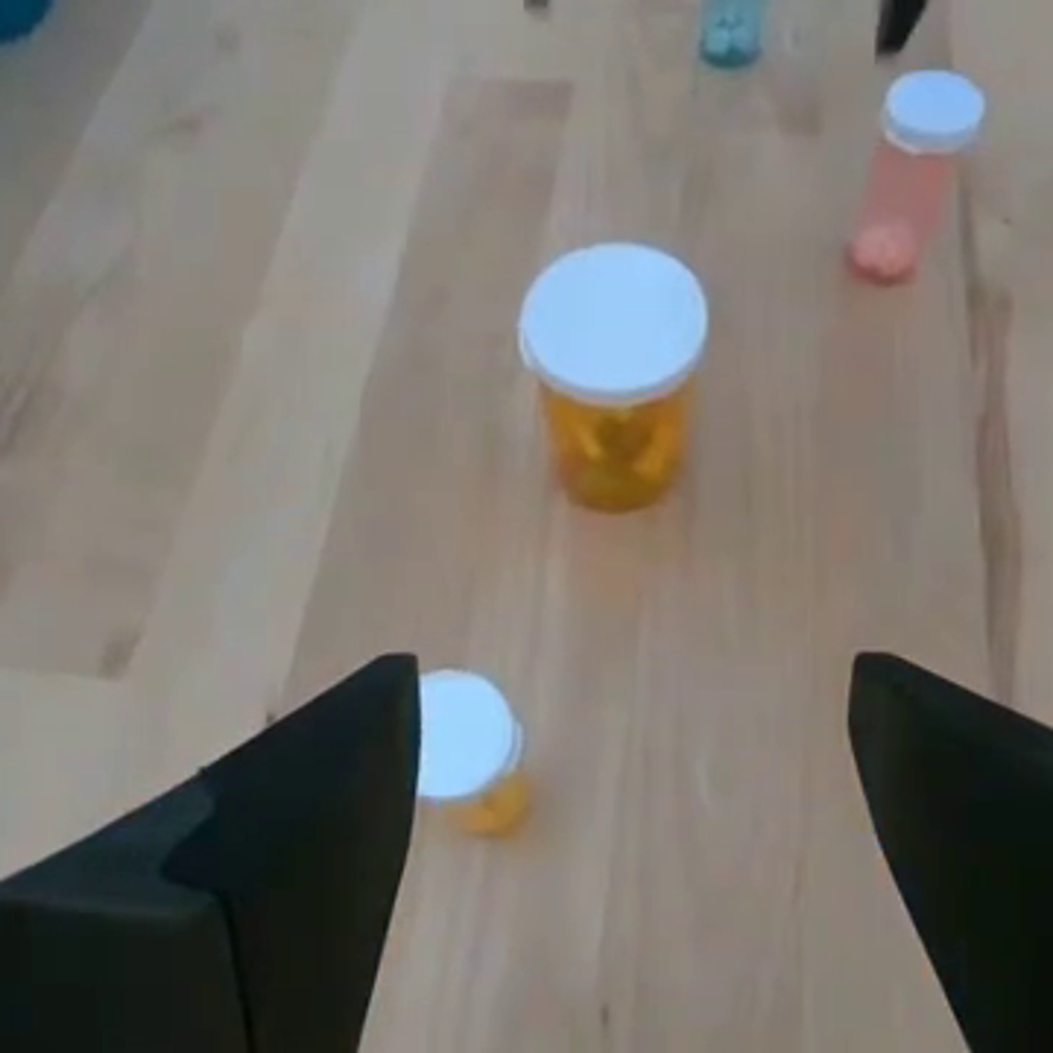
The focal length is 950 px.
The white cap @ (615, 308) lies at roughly 22.6 cm from the camera.
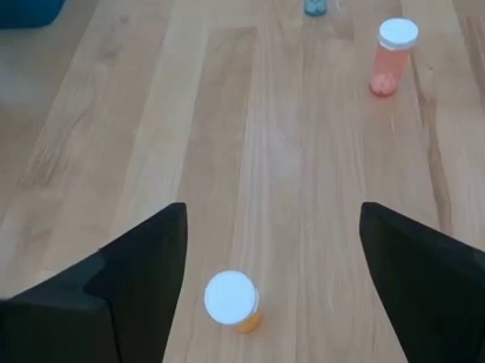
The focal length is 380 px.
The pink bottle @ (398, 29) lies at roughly 26.8 cm from the camera.
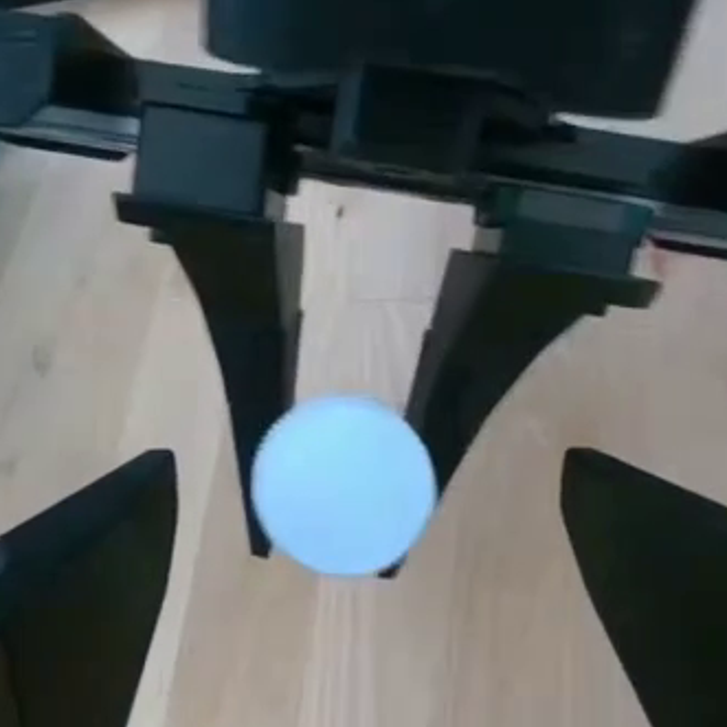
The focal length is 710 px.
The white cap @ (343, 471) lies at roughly 10.0 cm from the camera.
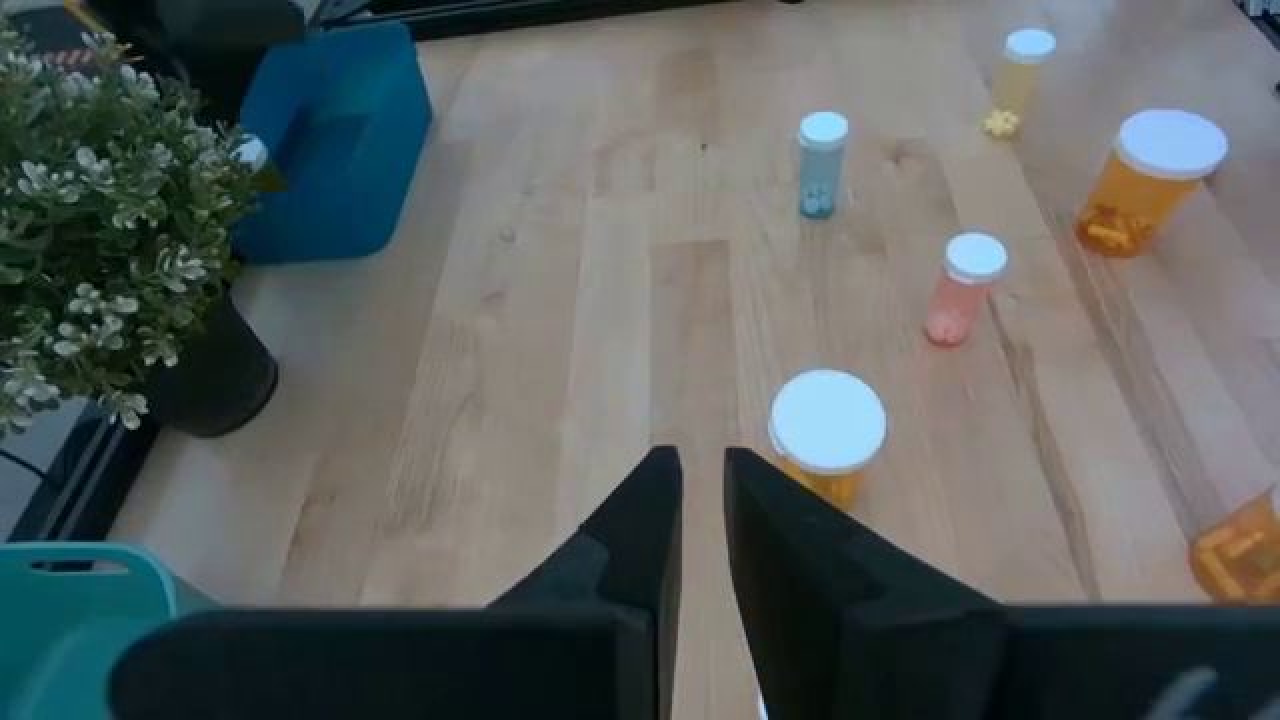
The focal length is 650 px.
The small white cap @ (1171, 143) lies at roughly 31.4 cm from the camera.
